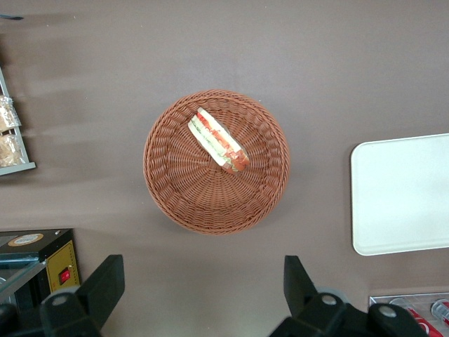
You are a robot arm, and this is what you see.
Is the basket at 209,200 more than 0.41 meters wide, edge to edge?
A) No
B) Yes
A)
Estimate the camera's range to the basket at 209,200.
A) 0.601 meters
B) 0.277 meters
A)
